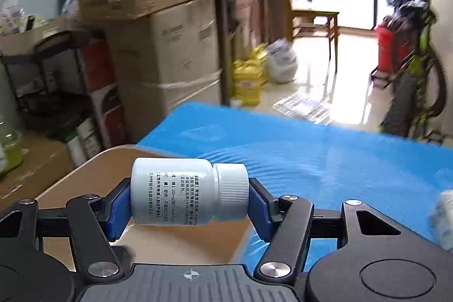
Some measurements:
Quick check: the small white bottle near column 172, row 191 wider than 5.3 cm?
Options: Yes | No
No
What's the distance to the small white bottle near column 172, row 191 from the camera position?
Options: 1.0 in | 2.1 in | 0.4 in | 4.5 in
4.5 in
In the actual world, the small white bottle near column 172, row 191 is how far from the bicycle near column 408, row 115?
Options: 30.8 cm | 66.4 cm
66.4 cm
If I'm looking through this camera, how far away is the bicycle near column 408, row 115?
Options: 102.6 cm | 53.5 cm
53.5 cm
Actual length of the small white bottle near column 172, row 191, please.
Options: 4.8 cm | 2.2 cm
4.8 cm
